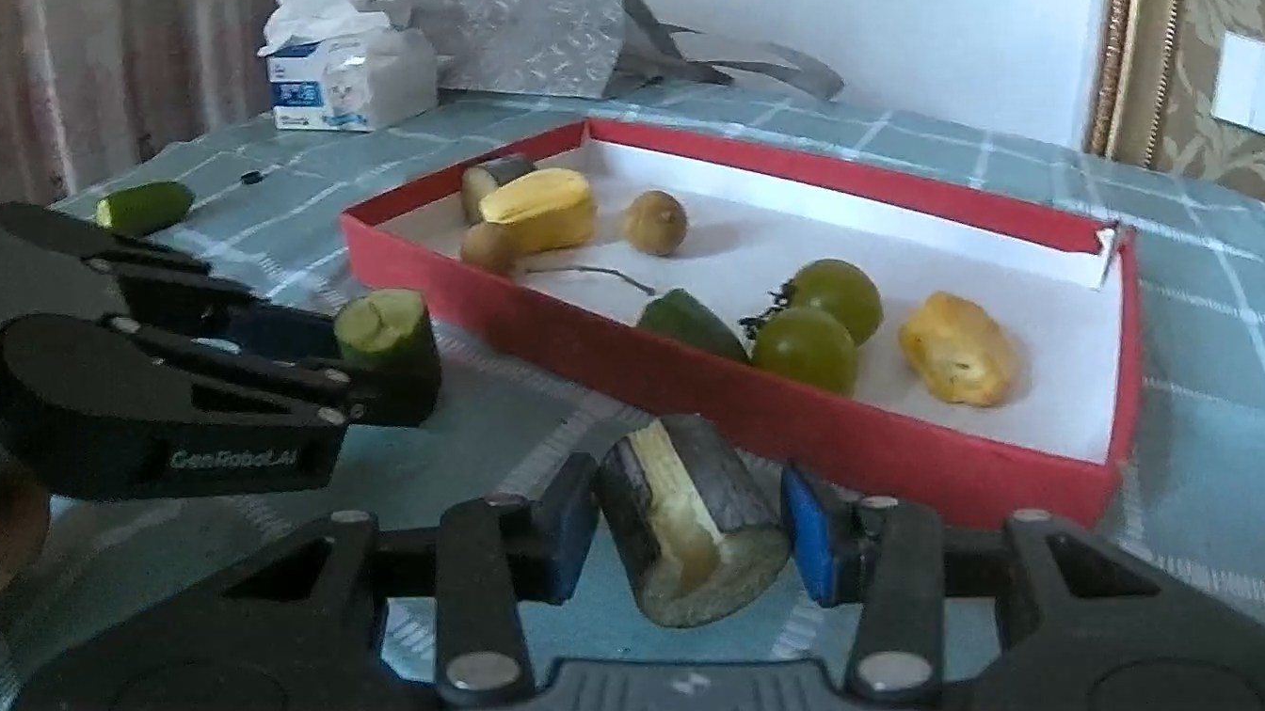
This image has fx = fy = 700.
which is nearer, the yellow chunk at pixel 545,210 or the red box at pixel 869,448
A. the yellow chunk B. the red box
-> B
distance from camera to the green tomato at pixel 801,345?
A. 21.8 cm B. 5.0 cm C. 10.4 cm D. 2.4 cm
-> A
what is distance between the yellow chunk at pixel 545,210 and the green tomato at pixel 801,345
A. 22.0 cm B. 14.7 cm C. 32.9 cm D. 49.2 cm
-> B
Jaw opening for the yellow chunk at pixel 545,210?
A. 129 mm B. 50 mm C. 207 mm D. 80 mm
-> B
